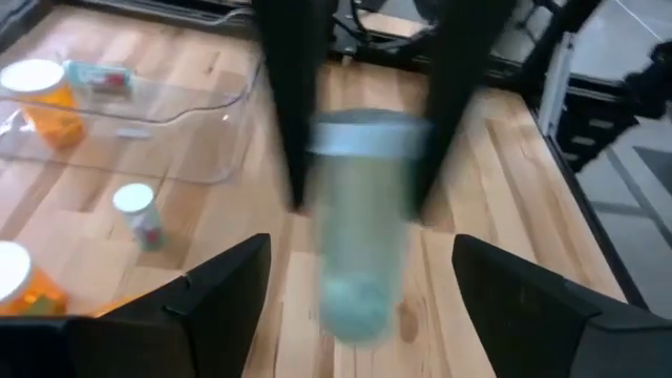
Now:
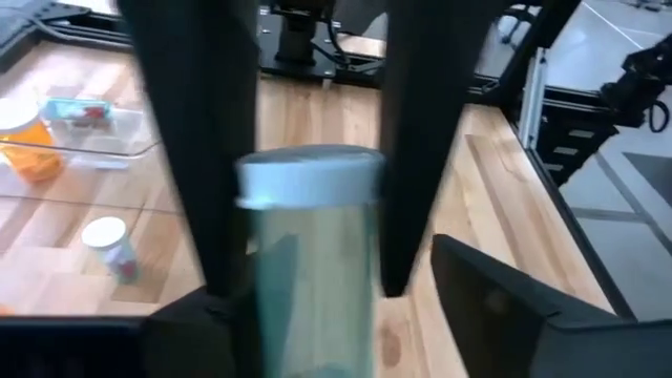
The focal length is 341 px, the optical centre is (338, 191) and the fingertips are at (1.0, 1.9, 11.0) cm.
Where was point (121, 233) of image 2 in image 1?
[149, 199]
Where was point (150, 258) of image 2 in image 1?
[174, 226]
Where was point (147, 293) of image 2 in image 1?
[171, 260]
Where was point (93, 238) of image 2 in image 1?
[124, 203]
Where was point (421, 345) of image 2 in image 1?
[437, 323]
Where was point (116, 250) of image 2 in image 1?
[141, 216]
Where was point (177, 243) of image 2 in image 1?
[200, 212]
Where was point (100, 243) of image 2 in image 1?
[131, 207]
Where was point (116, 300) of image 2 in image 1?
[140, 266]
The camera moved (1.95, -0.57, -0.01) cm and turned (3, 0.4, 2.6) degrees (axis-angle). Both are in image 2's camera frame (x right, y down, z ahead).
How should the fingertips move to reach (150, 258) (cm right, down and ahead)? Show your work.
Match in image 1: (174, 226)
Lens distortion: small
Without the rotation = (174, 226) rotated by (-3, -0.4, -2.6) degrees = (172, 252)
Parallax in x = 172 - 150 = 22 px
Pixels from centre = 172 - 338 = -166 px
Depth = (focal length * move right - pixels from centre * move ahead) / parallax = (341 * 1.95 - (-166) * (-0.01)) / 22 = (664.95 - 1.66) / 22 = 663.29 / 22 = 30.1 cm
Right of the camera = (x - centre x) * depth / focal length = (150 - 338) * 30.1 / 341 = -16.6 cm
Down from the camera = (y - centre y) * depth / focal length = (258 - 191) * 30.1 / 341 = 5.9 cm
From the fingertips = (right, down, depth) - fingertips = (-16.6, 5.9, 30.1) - (1.0, 1.9, 11.0) = (-17.6, 4.0, 19.1) cm
Between the fingers? no
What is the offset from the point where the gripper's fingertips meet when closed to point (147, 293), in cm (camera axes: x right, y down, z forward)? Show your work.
Match in image 1: (171, 260)
Lens distortion: small
Without the rotation = (171, 260) rotated by (-3, -0.4, -2.6) degrees = (170, 287)
Parallax in x = 170 - 147 = 23 px
Pixels from centre = 170 - 338 = -168 px
Depth = (focal length * move right - pixels from centre * move ahead) / parallax = (341 * 1.95 - (-168) * (-0.01)) / 23 = (664.95 - 1.68) / 23 = 663.27 / 23 = 28.8 cm
Right of the camera: about -16.3 cm
Down from the camera: about 8.7 cm
From the fingertips = (right, down, depth) - fingertips = (-16.3, 8.7, 28.8) - (1.0, 1.9, 11.0) = (-17.3, 6.8, 17.8) cm
Between the fingers? no
